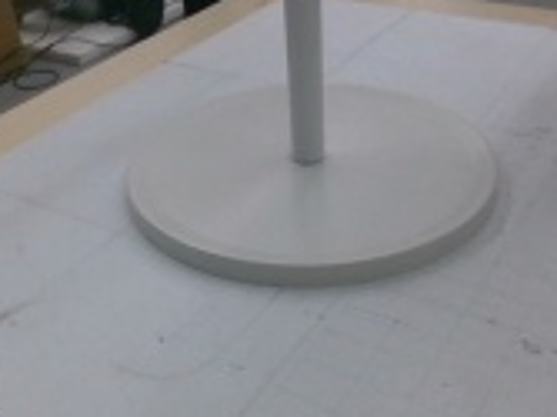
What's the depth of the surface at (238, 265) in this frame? 34.4 cm.
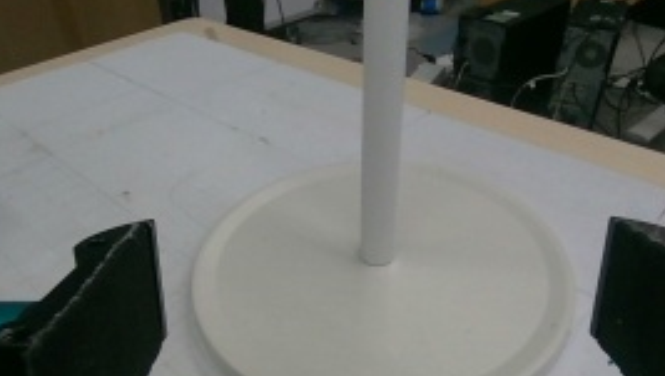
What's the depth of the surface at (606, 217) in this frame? 34.2 cm.
